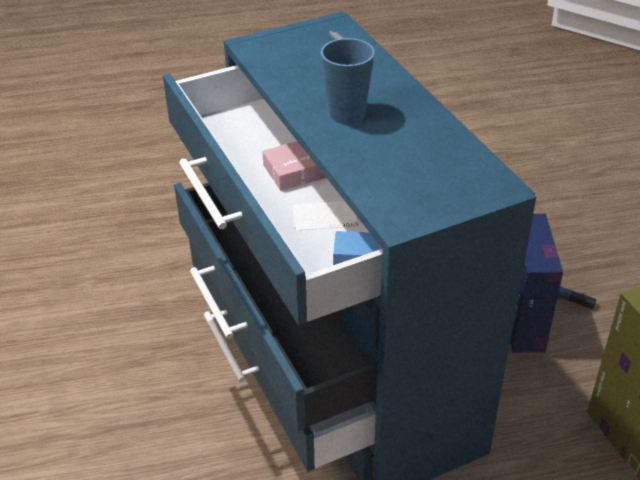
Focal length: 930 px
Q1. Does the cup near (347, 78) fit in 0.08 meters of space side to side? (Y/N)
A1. Y

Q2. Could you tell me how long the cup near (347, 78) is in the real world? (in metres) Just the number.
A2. 0.11

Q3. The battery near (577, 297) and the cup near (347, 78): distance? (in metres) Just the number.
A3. 0.76

